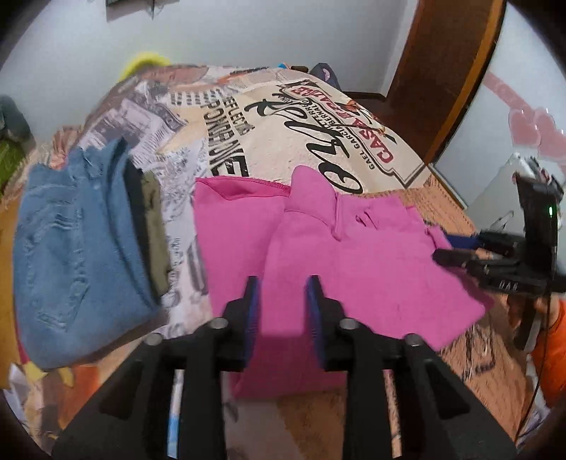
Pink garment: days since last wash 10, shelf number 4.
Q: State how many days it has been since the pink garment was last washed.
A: The pink garment was last washed 10 days ago.
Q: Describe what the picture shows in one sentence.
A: A black gripper reaches over a bed with a printed cover, where a pink garment is spread out near some folded blue denim, while another black gripper comes in from the right.
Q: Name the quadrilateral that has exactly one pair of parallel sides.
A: A trapezoid (or trapezium)
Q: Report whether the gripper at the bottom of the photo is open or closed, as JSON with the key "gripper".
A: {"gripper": "open"}
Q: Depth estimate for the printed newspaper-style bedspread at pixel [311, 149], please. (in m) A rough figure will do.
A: 0.26
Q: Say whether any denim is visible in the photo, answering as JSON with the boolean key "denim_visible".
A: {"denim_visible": true}
